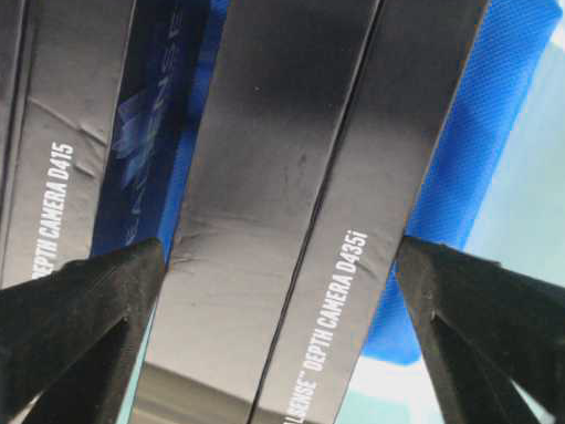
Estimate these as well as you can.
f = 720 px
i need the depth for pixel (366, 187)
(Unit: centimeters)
14.8 centimeters.
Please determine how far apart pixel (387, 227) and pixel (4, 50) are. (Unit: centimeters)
9.3 centimeters.
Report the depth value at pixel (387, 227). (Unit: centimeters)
15.3 centimeters.
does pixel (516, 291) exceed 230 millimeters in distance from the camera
No.
